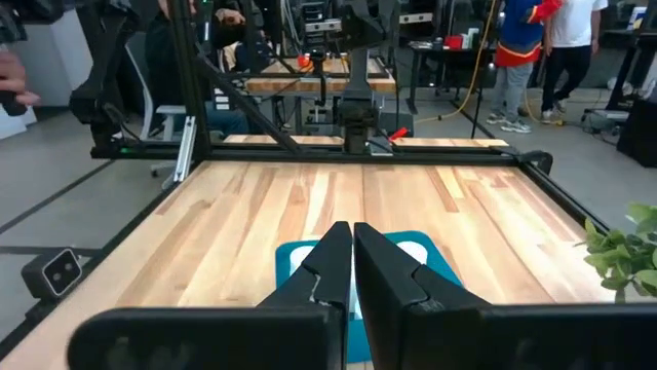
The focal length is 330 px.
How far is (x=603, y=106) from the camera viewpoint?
156.76 inches

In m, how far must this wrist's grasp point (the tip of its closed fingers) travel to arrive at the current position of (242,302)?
0.338

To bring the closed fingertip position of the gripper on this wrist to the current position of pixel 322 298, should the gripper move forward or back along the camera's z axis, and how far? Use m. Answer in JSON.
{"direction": "back", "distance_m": 0.049}

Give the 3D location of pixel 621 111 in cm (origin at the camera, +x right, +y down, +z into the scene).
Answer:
(306.4, -74.1, 342.7)

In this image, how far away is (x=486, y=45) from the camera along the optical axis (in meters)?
3.504

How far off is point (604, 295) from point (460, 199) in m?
0.257

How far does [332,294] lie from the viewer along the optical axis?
0.203 feet

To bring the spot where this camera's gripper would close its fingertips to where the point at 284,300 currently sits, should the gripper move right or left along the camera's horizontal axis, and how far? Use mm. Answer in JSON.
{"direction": "left", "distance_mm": 18}

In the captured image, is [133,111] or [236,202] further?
[133,111]

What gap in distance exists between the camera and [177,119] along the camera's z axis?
213.4 centimetres

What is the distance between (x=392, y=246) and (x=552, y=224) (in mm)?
581

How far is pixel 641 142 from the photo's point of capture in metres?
2.817

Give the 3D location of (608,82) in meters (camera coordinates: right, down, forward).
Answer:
(3.633, -1.291, 4.255)

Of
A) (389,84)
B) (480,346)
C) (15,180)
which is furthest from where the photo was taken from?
(15,180)

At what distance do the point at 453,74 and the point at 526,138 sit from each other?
1047 millimetres

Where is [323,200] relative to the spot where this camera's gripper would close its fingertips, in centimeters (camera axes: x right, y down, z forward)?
(-1.5, 1.4, 51.5)

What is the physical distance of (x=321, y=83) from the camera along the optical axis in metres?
1.703

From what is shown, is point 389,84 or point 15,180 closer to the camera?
point 389,84

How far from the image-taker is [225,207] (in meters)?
0.602

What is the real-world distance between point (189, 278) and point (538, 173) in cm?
68.3

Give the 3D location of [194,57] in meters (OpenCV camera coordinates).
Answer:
(-0.274, -0.262, 0.691)

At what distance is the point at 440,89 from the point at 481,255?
4.046m

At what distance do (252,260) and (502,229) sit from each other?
39.4 centimetres

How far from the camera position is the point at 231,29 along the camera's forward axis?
183.6 centimetres

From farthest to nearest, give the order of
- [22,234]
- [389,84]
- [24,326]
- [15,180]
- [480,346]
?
1. [15,180]
2. [22,234]
3. [389,84]
4. [24,326]
5. [480,346]

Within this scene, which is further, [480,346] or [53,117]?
[53,117]

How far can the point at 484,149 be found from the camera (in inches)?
31.63
